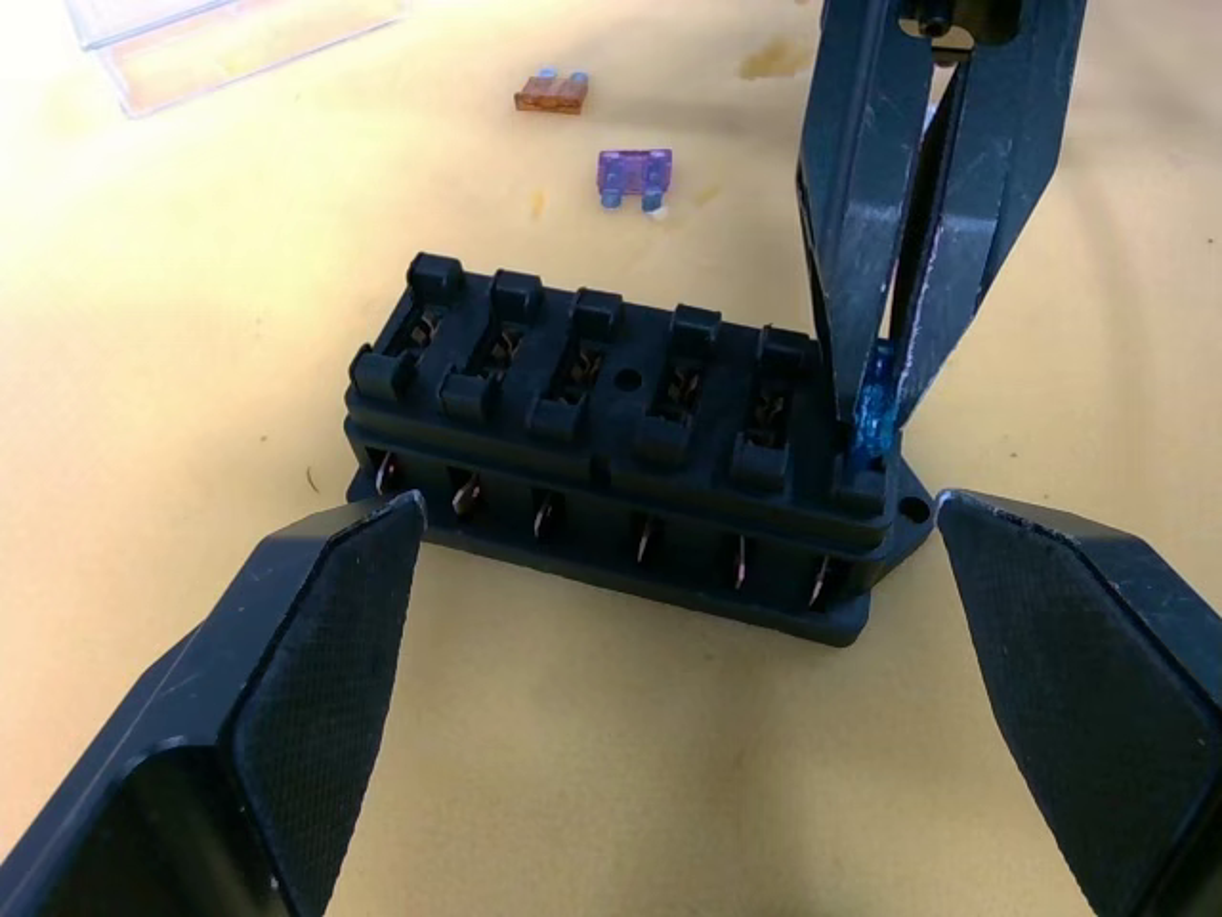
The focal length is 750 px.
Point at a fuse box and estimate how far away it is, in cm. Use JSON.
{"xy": [623, 447], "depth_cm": 12.3}
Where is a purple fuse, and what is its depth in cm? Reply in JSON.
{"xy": [638, 178], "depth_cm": 19.7}
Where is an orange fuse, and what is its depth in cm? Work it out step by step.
Pixel: (548, 90)
Endpoints: (522, 88), (587, 94)
Apparent span = sqrt((587 - 522)**2 + (94 - 88)**2) = 65 px
Real span ~ 2.0 cm
Distance from the camera = focal length * real span / apparent span = 750 * 2.0 / 65 = 23.1 cm
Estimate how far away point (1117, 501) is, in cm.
14.5
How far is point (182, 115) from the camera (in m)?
0.23
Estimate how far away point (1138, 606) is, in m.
0.07
